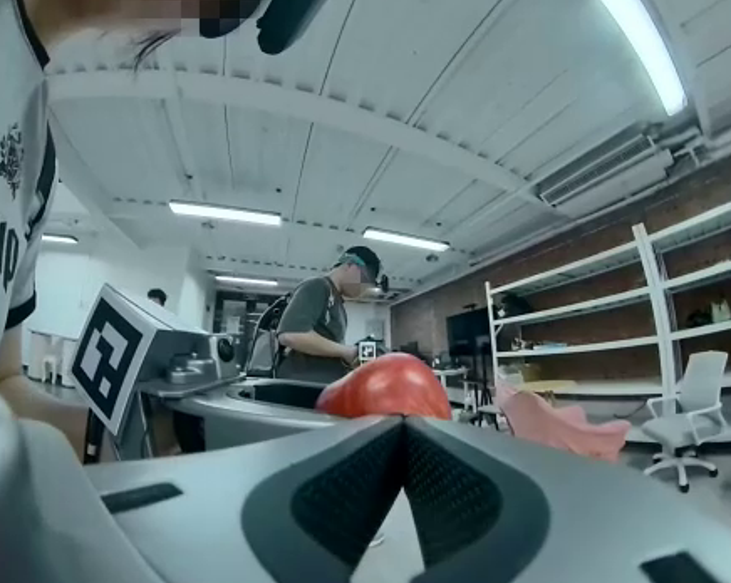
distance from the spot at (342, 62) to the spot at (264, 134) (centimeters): 86
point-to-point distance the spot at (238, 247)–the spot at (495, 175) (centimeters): 362
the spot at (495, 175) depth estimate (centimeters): 193
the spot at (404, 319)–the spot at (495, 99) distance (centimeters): 399
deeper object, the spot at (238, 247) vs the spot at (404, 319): spot at (404, 319)
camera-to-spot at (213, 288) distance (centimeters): 471
